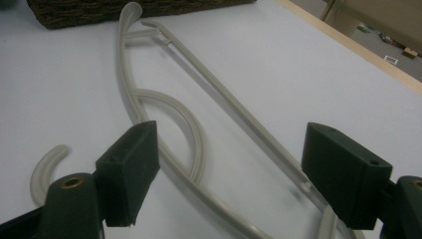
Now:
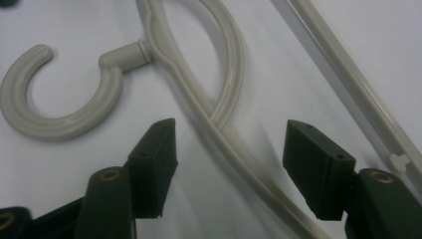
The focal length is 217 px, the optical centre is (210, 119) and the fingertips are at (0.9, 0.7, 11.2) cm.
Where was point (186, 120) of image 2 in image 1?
[173, 185]
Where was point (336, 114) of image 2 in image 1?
[268, 165]
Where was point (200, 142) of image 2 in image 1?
[185, 198]
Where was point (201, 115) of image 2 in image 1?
[183, 177]
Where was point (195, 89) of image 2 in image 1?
[176, 161]
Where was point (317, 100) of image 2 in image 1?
[255, 158]
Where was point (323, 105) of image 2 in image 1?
[259, 161]
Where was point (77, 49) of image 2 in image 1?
[87, 145]
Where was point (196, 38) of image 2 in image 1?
[171, 128]
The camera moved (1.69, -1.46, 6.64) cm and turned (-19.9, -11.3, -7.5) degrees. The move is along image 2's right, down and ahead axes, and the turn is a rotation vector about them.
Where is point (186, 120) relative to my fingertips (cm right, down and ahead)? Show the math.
Same point in image 1: (173, 185)
Lens distortion: small
With the camera's turn undone = (173, 185) rotated by (19.9, 11.3, 7.5) degrees = (214, 105)
Parallax in x = 214 - 186 = 28 px
Pixels from centre = 214 - 210 = 4 px
Depth = (focal length * move right - pixels from centre * move ahead) / parallax = (217 * 1.69 - 4 * 6.64) / 28 = (366.73 - 26.56) / 28 = 340.17 / 28 = 12.1 cm
Right of the camera = (x - centre x) * depth / focal length = (186 - 210) * 12.1 / 217 = -1.3 cm
Down from the camera = (y - centre y) * depth / focal length = (120 - 119) * 12.1 / 217 = 0.1 cm
From the fingertips = (right, down, depth) - fingertips = (-1.3, 0.1, 12.1) - (0.9, 0.7, 11.2) = (-2.2, -0.6, 0.9) cm
Between the fingers? maybe
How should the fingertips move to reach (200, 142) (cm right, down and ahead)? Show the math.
Same point in image 1: (185, 198)
Lens distortion: small
With the camera's turn undone = (185, 198) rotated by (19.9, 11.3, 7.5) degrees = (224, 118)
Parallax in x = 224 - 200 = 24 px
Pixels from centre = 224 - 210 = 14 px
Depth = (focal length * move right - pixels from centre * move ahead) / parallax = (217 * 1.69 - 14 * 6.64) / 24 = (366.73 - 92.96) / 24 = 273.77 / 24 = 11.4 cm
Right of the camera = (x - centre x) * depth / focal length = (200 - 210) * 11.4 / 217 = -0.5 cm
Down from the camera = (y - centre y) * depth / focal length = (142 - 119) * 11.4 / 217 = 1.2 cm
From the fingertips = (right, down, depth) - fingertips = (-0.5, 1.2, 11.4) - (0.9, 0.7, 11.2) = (-1.4, 0.5, 0.2) cm
Between the fingers? yes
